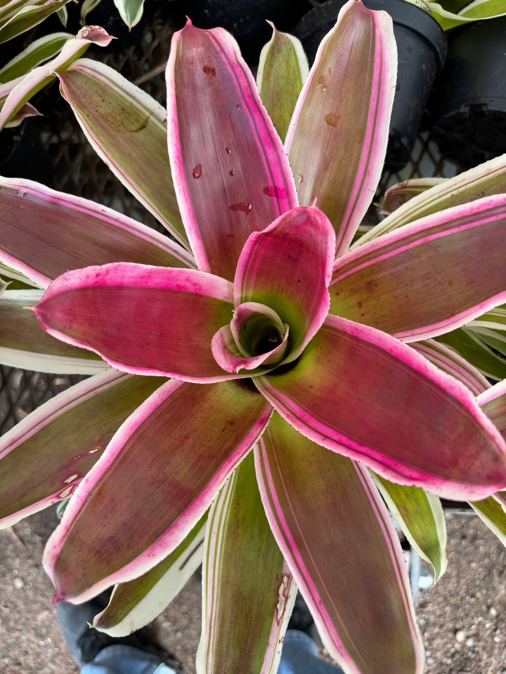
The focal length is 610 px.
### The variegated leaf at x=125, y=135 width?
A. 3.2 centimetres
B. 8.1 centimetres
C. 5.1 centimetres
C

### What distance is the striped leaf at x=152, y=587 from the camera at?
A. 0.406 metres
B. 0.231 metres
A

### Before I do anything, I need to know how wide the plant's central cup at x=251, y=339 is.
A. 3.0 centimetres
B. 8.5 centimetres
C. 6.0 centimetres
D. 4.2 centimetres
D

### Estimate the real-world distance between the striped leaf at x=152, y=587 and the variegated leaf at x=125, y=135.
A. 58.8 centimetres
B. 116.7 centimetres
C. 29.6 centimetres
C

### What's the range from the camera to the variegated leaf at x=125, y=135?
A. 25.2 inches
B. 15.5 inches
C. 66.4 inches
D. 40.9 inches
B

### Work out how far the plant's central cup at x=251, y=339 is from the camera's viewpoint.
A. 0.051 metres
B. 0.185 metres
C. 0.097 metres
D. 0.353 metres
D

